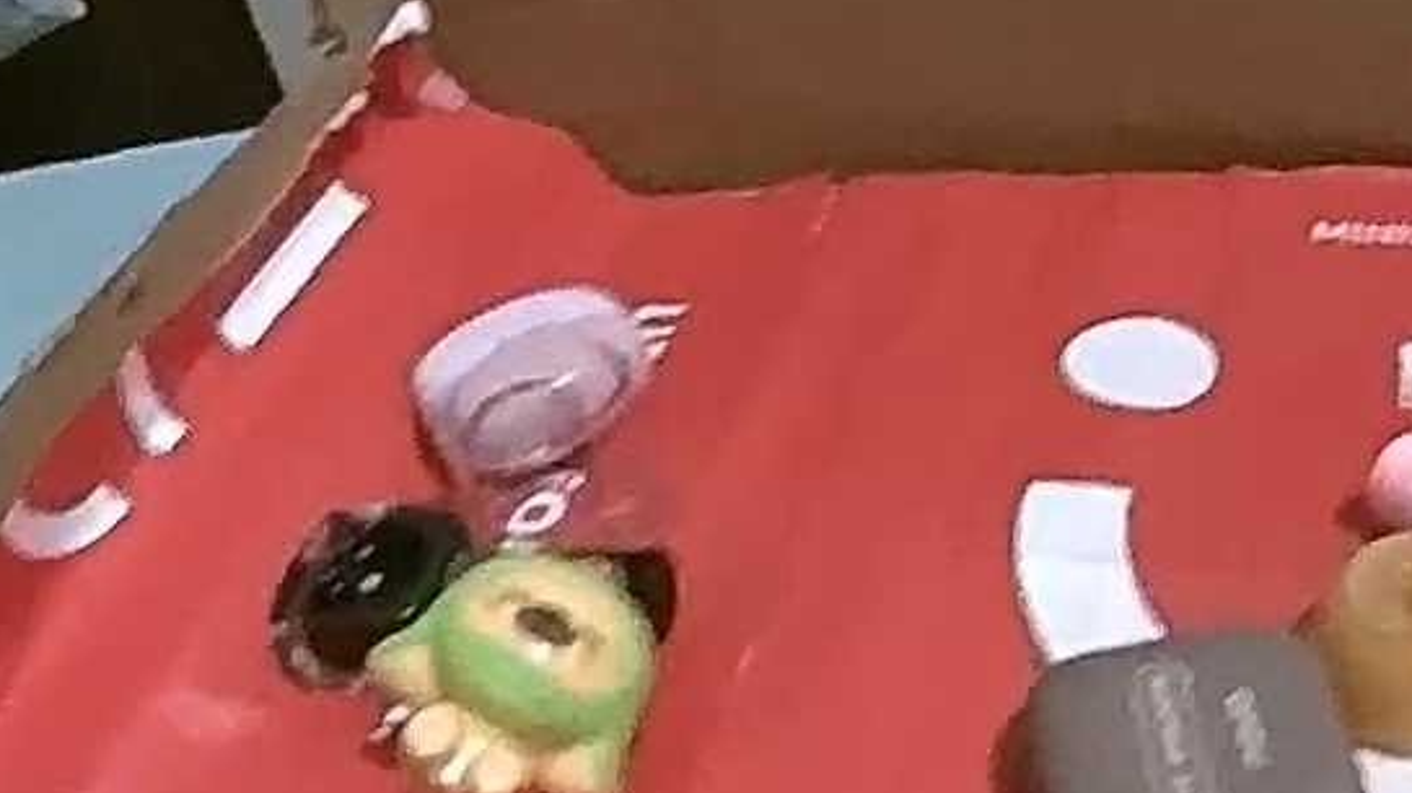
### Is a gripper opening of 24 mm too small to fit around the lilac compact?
Yes

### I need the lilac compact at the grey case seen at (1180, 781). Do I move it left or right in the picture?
Right

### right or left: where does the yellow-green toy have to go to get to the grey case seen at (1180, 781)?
Right

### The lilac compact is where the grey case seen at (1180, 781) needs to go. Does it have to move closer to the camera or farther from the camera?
Farther

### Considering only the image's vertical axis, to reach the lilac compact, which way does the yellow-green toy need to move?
Up

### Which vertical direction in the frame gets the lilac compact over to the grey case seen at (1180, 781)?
Down

